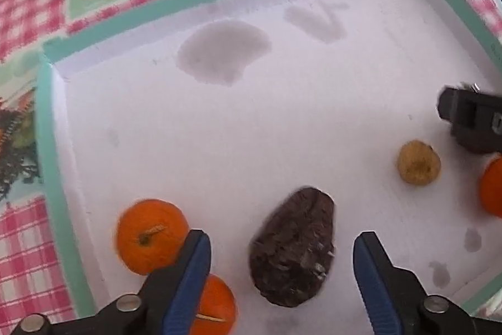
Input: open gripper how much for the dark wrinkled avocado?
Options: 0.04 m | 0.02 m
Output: 0.04 m
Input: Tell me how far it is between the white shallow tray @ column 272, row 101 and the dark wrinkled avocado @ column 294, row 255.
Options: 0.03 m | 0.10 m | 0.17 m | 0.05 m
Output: 0.10 m
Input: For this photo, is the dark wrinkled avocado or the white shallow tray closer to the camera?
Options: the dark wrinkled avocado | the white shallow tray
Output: the dark wrinkled avocado
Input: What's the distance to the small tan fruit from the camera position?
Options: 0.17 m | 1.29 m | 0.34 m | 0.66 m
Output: 0.17 m
